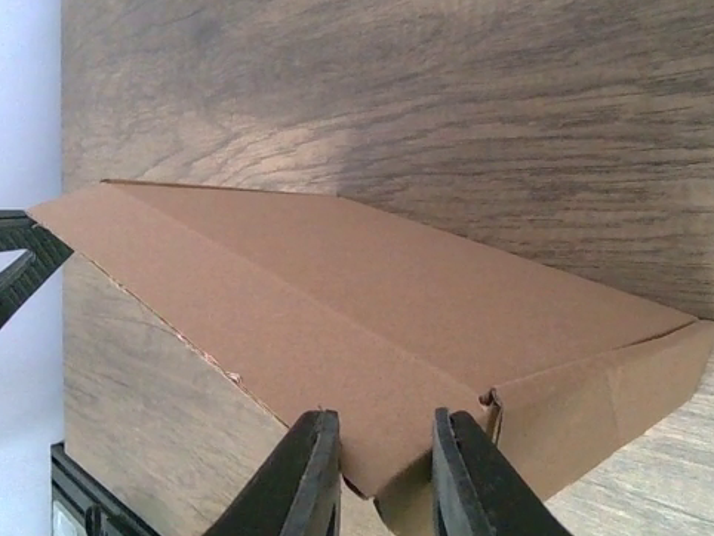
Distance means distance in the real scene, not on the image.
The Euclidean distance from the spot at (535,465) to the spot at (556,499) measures 5.5 in.
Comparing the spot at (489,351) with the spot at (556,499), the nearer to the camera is the spot at (489,351).
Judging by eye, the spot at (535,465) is 4.8 in from the camera.
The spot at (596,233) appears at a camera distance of 8.7 in.
